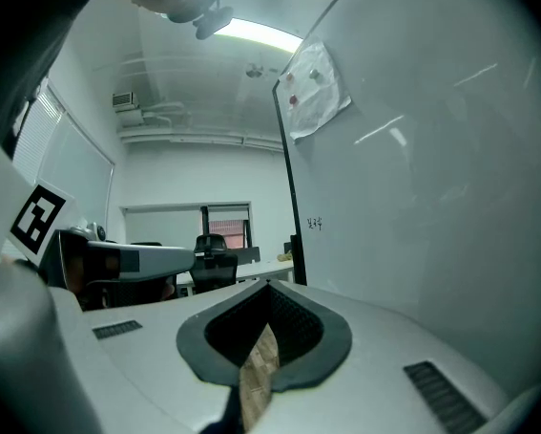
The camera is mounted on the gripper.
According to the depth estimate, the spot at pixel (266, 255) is 2.52 m from the camera.
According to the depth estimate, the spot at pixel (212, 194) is 2.36 m from the camera.
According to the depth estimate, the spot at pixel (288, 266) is 1.95 m from the camera.
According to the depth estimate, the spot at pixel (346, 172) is 0.24 m from the camera.
